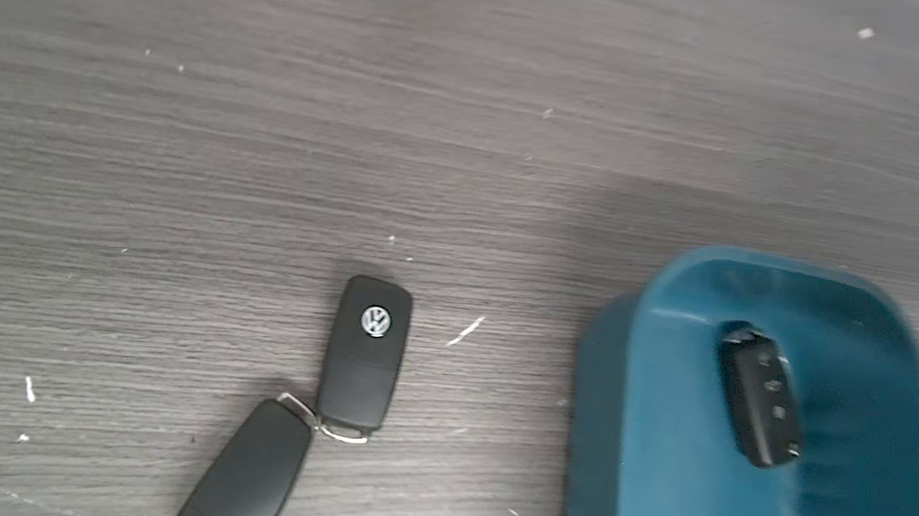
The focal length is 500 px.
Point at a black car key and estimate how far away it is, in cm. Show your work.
Position in the image: (362, 353)
Edges: (326, 351), (399, 369)
Size in the image = √((399 - 326)² + (369 - 351)²) = 75 px
Actual size ≈ 3.4 cm
Depth = focal length · actual size / size in the image = 500 · 3.4 / 75 = 22.7 cm
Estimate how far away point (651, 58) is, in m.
0.305
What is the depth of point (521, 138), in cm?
27.4
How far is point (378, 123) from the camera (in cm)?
25.4
